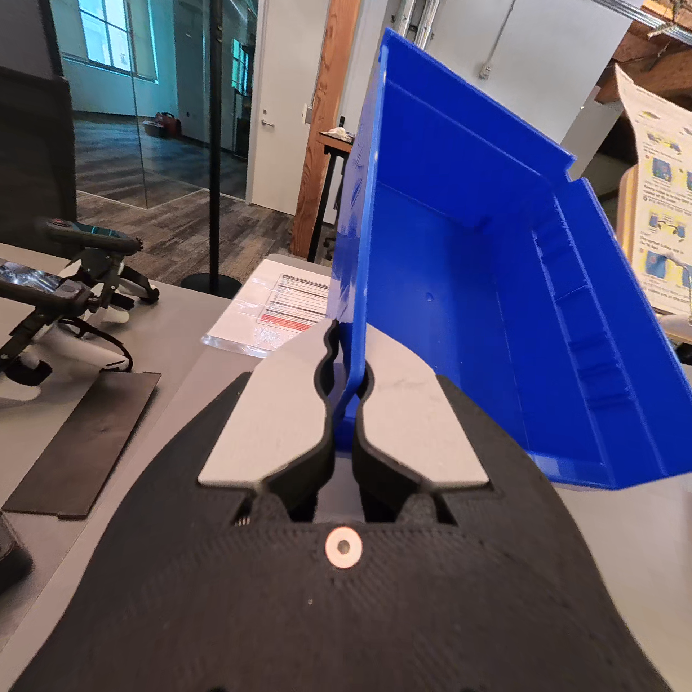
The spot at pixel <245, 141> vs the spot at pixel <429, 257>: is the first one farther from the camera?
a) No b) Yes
b

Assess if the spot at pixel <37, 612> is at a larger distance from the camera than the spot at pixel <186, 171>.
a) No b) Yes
a

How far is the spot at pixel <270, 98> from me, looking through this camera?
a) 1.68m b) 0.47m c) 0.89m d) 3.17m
d

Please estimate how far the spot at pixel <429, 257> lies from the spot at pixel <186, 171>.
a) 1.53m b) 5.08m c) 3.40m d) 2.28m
b

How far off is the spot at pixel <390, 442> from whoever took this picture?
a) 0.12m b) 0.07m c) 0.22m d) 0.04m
b

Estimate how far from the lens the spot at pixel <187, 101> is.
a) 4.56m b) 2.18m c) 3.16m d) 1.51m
a

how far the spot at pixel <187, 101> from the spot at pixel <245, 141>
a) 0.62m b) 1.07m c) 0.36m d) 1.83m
b

